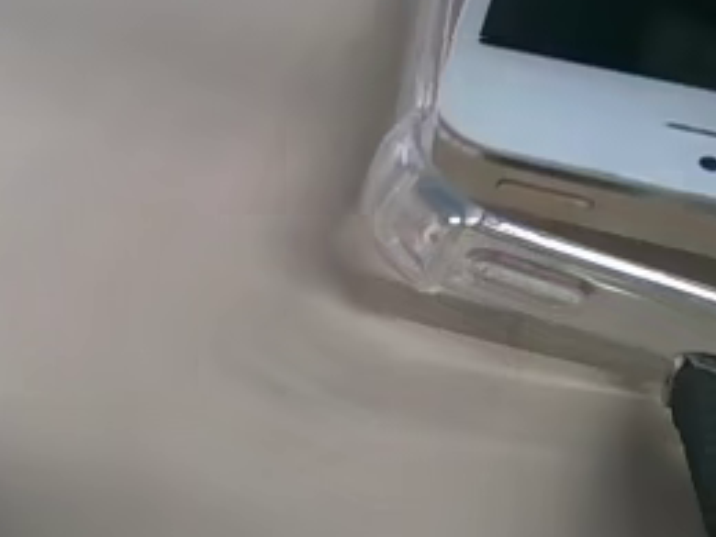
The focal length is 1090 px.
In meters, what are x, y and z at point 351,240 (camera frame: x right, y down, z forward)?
(-0.001, -0.003, 0.121)

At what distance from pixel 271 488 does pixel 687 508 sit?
40 mm

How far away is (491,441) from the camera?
10.8cm

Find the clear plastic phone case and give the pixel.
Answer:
(472,249)

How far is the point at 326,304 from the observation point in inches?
4.53

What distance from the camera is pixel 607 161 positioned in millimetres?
109

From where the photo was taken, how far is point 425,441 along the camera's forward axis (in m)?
0.11

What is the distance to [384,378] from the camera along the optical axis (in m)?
0.11

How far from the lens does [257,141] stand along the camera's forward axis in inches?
5.04

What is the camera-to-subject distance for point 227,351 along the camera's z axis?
0.11 metres

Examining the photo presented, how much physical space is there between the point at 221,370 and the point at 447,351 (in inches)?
0.92

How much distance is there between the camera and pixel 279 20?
142 millimetres

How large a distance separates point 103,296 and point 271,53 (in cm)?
4.3

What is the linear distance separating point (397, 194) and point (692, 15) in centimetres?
3.8

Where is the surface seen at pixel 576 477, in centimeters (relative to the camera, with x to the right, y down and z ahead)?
(2.1, 2.0, 10.7)
